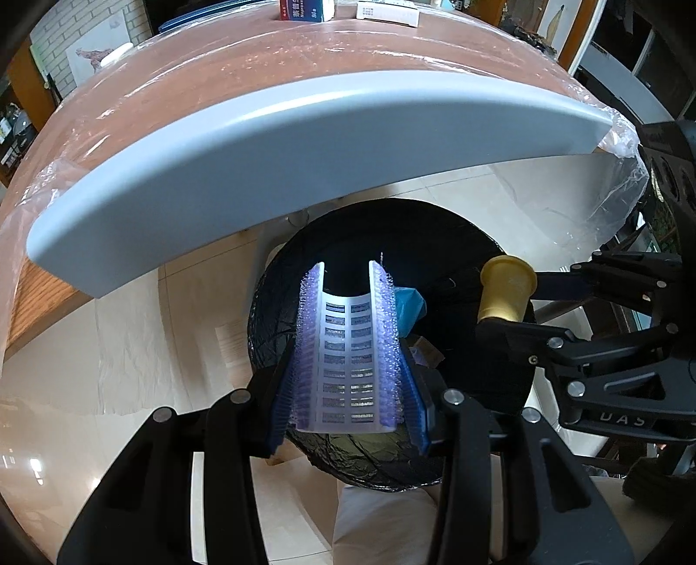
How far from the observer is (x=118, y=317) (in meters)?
0.760

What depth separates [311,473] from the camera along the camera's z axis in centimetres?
68.5

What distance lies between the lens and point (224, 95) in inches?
3.10

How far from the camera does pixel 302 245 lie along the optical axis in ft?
0.699

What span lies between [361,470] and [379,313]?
0.135 metres

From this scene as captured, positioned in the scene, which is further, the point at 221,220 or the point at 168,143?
the point at 221,220

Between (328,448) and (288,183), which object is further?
(328,448)

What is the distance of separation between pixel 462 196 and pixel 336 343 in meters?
1.170

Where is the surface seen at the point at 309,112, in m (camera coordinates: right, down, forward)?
(-0.008, -0.037, 0.048)

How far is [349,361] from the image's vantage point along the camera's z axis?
94 millimetres

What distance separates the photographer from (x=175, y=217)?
0.057m

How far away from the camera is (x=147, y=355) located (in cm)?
72.9

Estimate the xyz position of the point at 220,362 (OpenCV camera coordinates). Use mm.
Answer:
(-405, 252, 773)

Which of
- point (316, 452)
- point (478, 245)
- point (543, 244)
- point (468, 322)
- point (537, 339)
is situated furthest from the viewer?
point (543, 244)

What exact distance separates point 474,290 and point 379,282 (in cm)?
19.7

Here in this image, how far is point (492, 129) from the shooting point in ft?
0.233

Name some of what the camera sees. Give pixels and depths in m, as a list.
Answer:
- purple hair roller (348, 347): 0.097 m
- cup (506, 288): 0.125 m
- black-lined trash bin (457, 243): 0.240 m

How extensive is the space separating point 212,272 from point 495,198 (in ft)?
4.079
